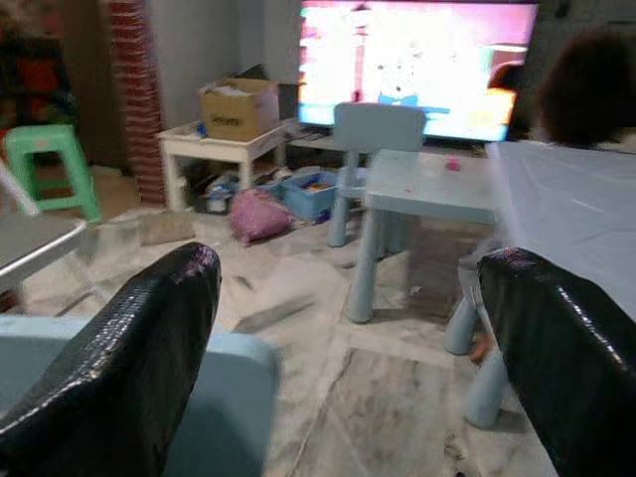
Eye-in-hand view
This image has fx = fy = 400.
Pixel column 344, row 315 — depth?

about 53 inches

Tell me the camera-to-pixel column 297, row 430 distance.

about 38 inches

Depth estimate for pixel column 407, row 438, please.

about 38 inches

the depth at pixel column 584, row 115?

about 33 inches

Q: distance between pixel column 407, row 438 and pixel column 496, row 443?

about 8 inches

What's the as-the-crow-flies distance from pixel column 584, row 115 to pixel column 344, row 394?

about 34 inches

